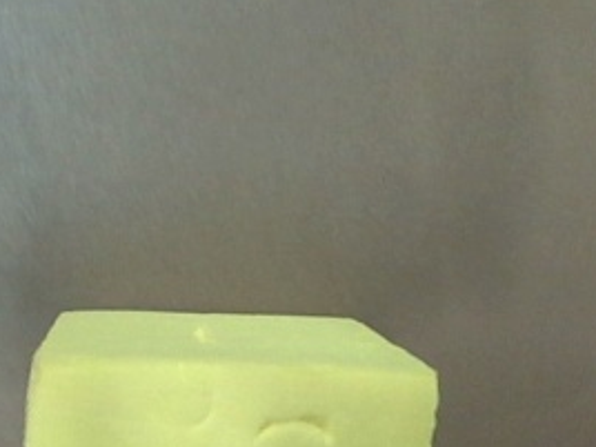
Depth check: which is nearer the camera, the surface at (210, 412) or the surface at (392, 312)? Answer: The surface at (210, 412) is nearer.
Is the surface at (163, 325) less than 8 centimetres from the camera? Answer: No.
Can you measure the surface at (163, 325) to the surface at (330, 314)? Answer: roughly 4.9 centimetres
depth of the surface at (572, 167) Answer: The depth is 20.1 centimetres.
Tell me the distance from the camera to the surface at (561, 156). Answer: I'd say 20.0 centimetres.
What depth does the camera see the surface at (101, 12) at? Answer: It's roughly 18.2 centimetres from the lens.
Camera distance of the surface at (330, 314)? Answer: It's about 19.1 centimetres away.
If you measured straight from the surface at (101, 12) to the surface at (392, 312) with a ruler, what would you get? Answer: Looks like 9.1 centimetres.
